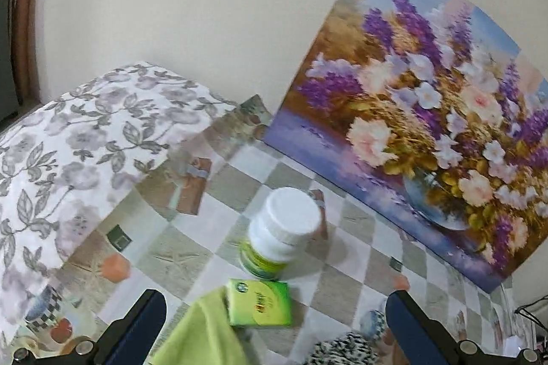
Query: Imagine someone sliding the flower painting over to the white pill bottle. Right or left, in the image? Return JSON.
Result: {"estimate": "left"}
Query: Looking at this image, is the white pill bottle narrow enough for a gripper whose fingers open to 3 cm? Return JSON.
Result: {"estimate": false}
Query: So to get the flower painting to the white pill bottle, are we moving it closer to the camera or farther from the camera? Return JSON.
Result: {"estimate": "closer"}
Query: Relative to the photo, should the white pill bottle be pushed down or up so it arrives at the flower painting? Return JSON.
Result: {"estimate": "up"}
